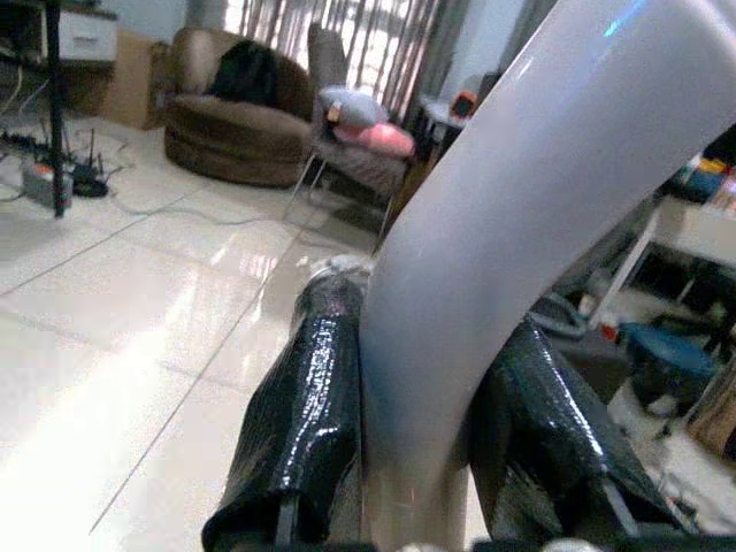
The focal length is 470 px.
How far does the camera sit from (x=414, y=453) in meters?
0.072

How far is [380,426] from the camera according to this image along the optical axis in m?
0.072

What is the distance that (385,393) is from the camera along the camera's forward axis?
0.070m

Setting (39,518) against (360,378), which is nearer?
(360,378)

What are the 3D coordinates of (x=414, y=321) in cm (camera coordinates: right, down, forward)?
(0.7, 0.7, 6.5)

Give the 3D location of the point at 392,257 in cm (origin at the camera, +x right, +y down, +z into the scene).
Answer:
(0.4, -0.2, 7.0)

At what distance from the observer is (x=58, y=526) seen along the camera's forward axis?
691 millimetres

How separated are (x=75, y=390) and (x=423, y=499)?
3.348 feet

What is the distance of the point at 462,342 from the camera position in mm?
64

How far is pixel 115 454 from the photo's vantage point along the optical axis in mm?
810

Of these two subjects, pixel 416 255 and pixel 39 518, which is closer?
pixel 416 255

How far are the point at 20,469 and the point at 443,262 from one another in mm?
938

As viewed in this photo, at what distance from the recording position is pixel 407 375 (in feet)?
0.220

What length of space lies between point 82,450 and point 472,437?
928 mm

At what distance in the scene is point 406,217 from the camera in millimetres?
71

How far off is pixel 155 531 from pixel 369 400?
0.821m

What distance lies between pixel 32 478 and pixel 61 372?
9.57 inches

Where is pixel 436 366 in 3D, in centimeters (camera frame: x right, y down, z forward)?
(1.0, 1.3, 6.5)

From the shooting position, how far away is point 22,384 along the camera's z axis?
877mm

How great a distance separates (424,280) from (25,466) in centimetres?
93.9
